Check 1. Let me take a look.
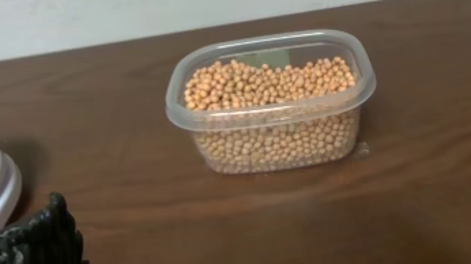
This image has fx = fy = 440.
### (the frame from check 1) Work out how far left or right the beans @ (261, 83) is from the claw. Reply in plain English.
It comes to 2.1 cm left.

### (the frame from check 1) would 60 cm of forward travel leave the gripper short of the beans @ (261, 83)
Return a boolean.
false

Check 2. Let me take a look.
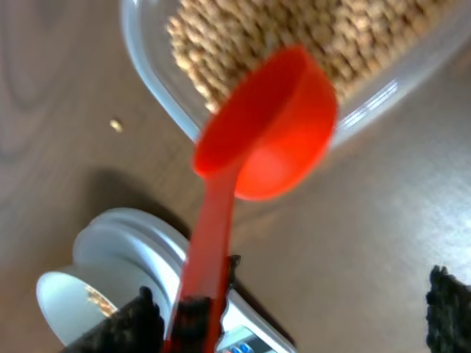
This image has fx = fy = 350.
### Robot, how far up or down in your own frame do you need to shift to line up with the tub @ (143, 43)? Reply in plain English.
Looks like 6.7 cm up.

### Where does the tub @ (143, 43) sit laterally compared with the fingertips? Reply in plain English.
Maybe 6.9 cm left.

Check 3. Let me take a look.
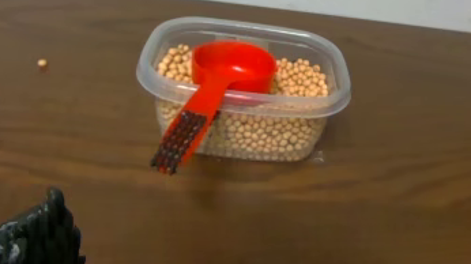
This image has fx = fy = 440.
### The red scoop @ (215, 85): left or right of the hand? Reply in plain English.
Left.

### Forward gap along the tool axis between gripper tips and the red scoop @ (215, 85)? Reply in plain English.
Approximately 19.2 cm.

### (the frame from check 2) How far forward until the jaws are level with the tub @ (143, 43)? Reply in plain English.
Around 11.0 cm to go.

